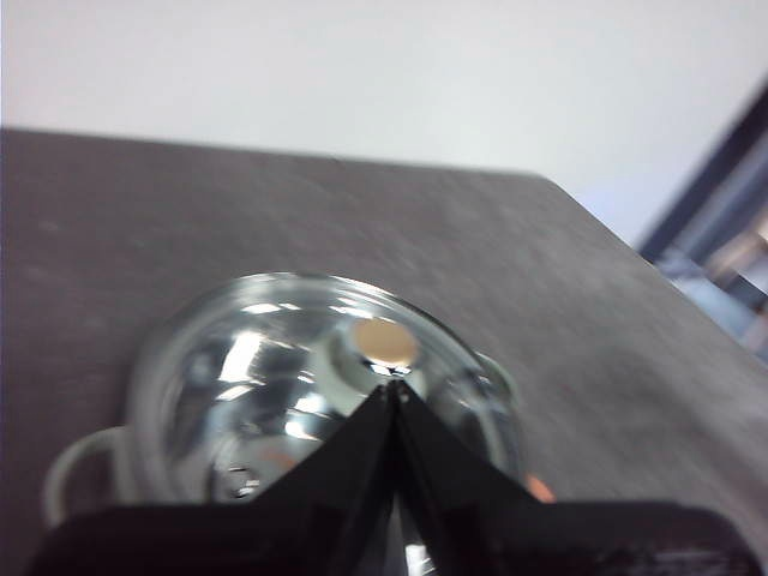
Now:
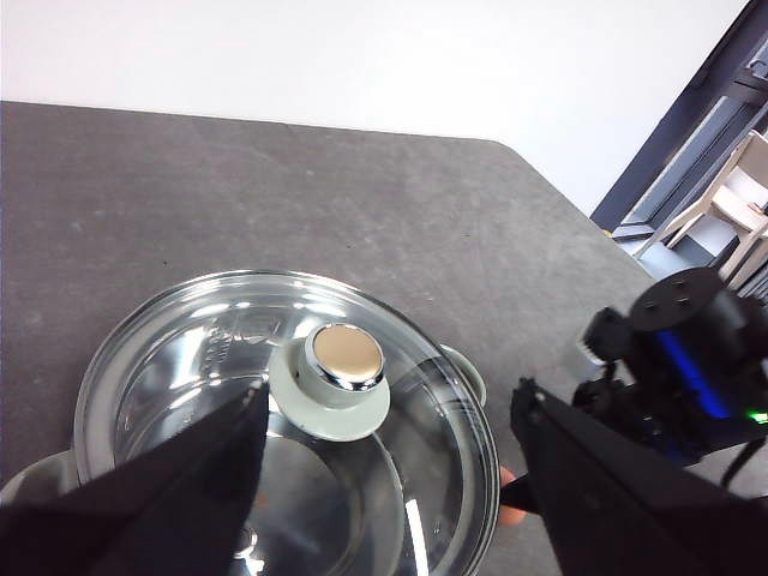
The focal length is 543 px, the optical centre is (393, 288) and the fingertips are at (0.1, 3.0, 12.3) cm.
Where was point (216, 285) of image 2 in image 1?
[262, 285]
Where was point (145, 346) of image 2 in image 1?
[197, 337]
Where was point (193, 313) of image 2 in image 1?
[241, 310]
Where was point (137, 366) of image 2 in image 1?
[189, 353]
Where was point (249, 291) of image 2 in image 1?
[292, 292]
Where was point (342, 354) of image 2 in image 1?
[380, 343]
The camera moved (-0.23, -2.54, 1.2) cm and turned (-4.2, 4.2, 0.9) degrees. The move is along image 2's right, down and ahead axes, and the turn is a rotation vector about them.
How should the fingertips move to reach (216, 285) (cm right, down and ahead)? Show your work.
Match in image 1: (262, 285)
Lens distortion: small
Corrected for the turn = (262, 285) rotated by (4.2, -4.2, -0.9) degrees = (218, 247)
Parallax in y = 247 - 285 = -38 px
Pixels from centre = 247 - 288 = -41 px
Depth = (focal length × move down - pixels from centre × move ahead) / parallax = (543 × (-2.54) - (-41) × 1.2) / (-38) = (-1379.22 - (-49.2)) / (-38) = -1330.02 / (-38) = 35.0 cm
Right of the camera ≈ -11.3 cm
Down from the camera ≈ -0.3 cm
From the fingertips = (right, down, depth) - fingertips = (-11.3, -0.3, 35.0) - (0.1, 3.0, 12.3) = (-11.4, -3.3, 22.7) cm
Between the fingers? no
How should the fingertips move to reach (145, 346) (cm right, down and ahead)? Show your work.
Match in image 1: (197, 337)
Lens distortion: small
Corrected for the turn = (197, 337) rotated by (4.2, -4.2, -0.9) degrees = (152, 301)
Parallax in y = 301 - 346 = -45 px
Pixels from centre = 301 - 288 = 13 px
Depth = (focal length × move down - pixels from centre × move ahead) / parallax = (543 × (-2.54) - 13 × 1.2) / (-45) = (-1379.22 - 15.6) / (-45) = -1394.82 / (-45) = 31.0 cm
Right of the camera = (x - centre x) × depth / focal length = (145 - 393) × 31.0 / 543 = -14.2 cm
Down from the camera = (y - centre y) × depth / focal length = (346 - 288) × 31.0 / 543 = 3.3 cm
From the fingertips = (right, down, depth) - fingertips = (-14.2, 3.3, 31.0) - (0.1, 3.0, 12.3) = (-14.3, 0.3, 18.7) cm
Between the fingers? no
